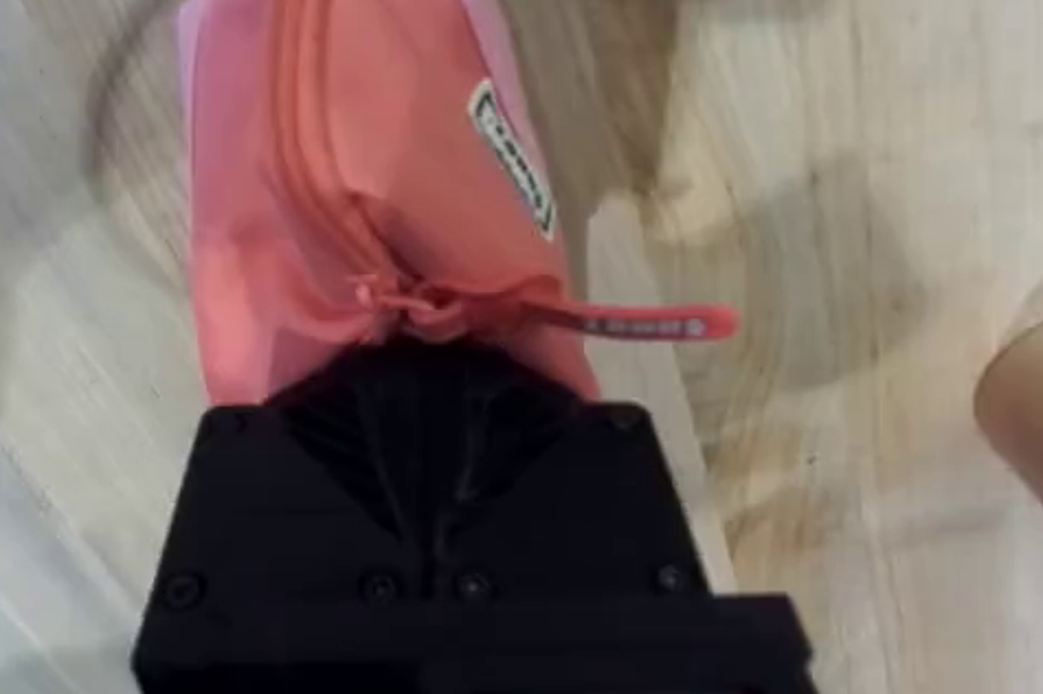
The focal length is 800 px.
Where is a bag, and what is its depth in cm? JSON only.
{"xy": [343, 143], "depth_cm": 16.9}
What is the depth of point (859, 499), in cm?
27.2
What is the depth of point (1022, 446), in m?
0.230
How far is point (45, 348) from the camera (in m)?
0.265
